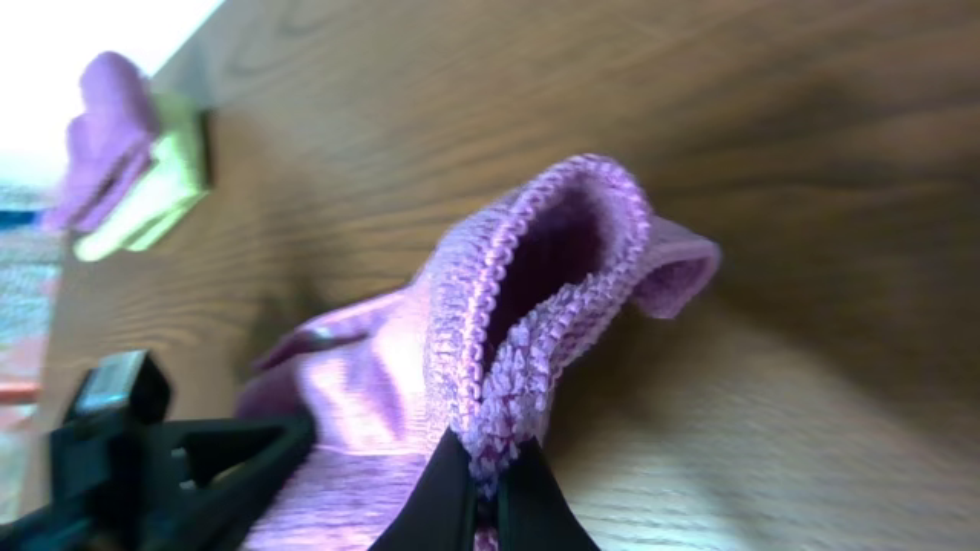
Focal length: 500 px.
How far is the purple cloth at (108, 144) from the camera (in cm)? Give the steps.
Actual span ≈ 16.5 cm
Endpoints: (86, 232), (130, 63)
Span in the image = √((130 − 86)² + (232 − 63)²) = 175 px
Depth = focal length × actual span / span in the image = 500 × 16.5 / 175 = 47.1 cm
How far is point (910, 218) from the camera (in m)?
0.136
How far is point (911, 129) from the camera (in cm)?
13.9
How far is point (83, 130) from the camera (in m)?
0.469
